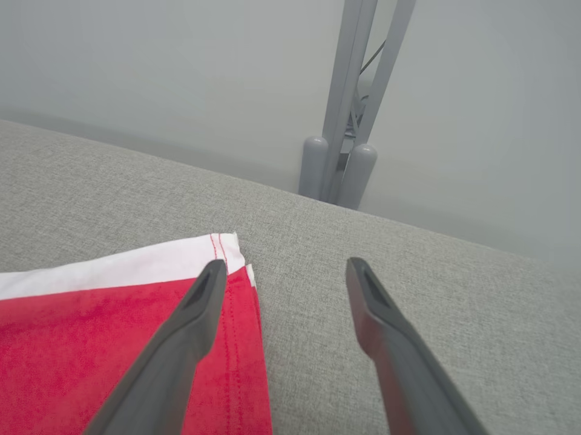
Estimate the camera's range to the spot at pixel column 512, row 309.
7.4in
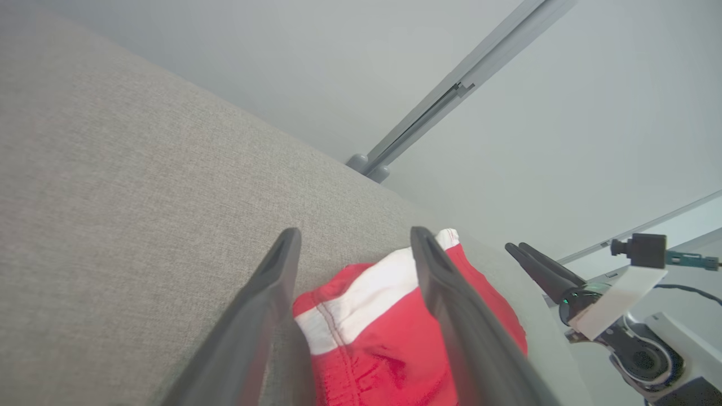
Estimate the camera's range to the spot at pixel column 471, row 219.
35.1in
